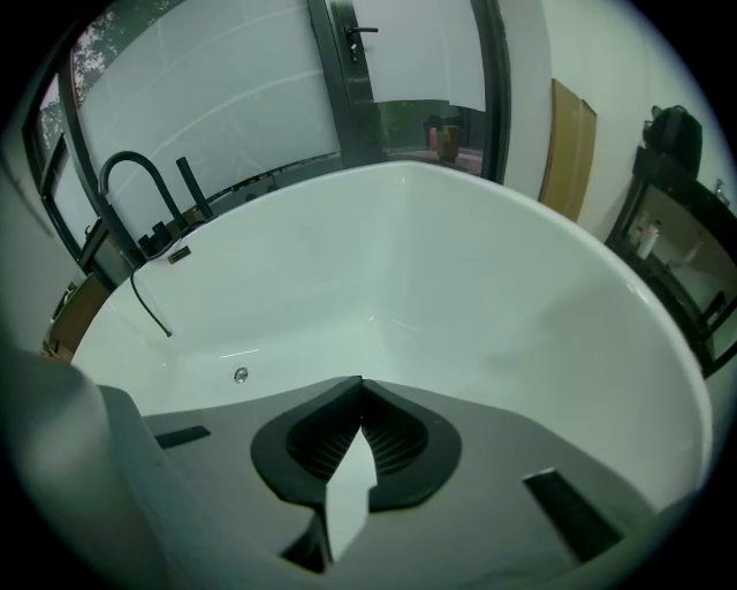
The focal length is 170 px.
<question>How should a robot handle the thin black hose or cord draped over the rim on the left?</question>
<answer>Grip it lightly and lift it slowly so that it doesn't snag or pull on anything it's attached to.</answer>
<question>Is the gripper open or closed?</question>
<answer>Closed, with the tips together</answer>
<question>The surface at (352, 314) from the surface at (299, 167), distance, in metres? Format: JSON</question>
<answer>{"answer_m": 0.738}</answer>
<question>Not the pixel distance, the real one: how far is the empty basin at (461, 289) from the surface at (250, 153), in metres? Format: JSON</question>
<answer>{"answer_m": 1.004}</answer>
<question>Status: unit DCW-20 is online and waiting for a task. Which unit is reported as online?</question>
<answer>The unit reported as online is DCW-20.</answer>
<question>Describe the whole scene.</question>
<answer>The gripper is held over a large white bathtub with no water in it, with black fixtures at its left side. Behind the tub are dark-framed windows and a glass door, partly covered in white. A flat brown panel leans against the wall on the right, next to a dark stand holding a few items.</answer>
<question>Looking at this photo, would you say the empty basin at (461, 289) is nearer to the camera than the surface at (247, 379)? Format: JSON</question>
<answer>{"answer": true}</answer>
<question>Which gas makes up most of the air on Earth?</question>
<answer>Nitrogen</answer>
